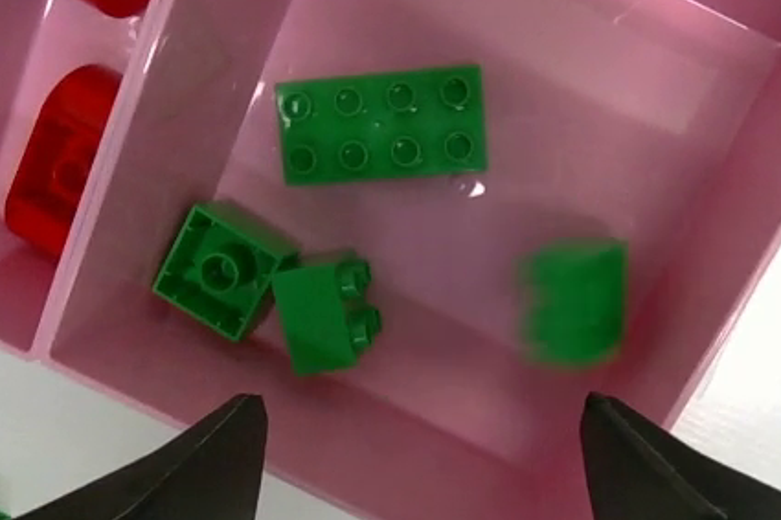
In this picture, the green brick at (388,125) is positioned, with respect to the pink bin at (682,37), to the left.
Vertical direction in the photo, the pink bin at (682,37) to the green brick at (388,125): down.
